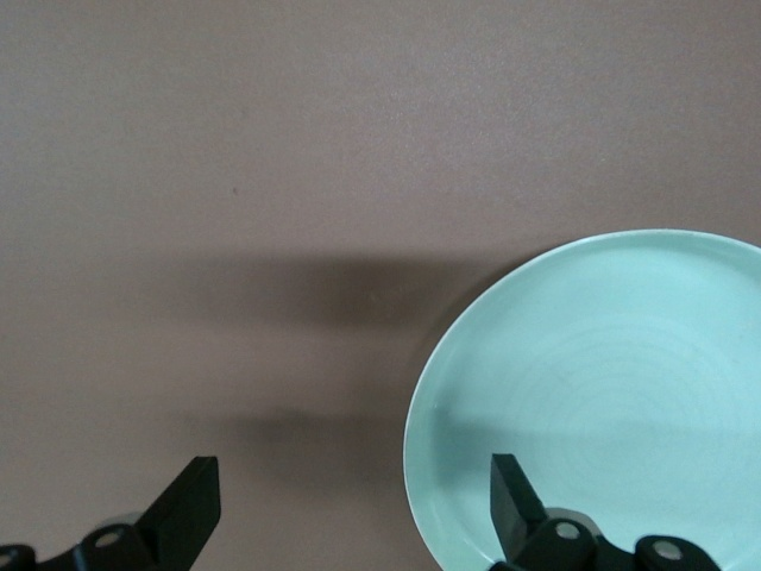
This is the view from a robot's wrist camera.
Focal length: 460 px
To bring the jaws onto the pale green plate at 603,365 vertically in the wrist view, the gripper should travel 1.1 in up.
The off-center distance of the pale green plate at 603,365 from the gripper centerline is 4.0 in right.
Projected onto the approach axis, the distance from the fingertips to the pale green plate at 603,365 comes to 1.1 in.
